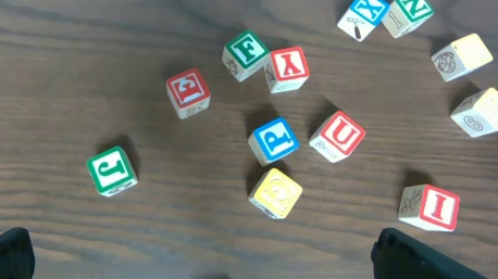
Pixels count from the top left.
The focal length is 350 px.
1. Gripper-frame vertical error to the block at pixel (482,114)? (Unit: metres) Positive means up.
-0.056
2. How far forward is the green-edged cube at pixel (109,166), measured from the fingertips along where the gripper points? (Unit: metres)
0.169
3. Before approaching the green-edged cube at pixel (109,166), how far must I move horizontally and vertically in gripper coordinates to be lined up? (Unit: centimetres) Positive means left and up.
(+7.3, -8.3)
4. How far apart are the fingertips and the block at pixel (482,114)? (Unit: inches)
13.1
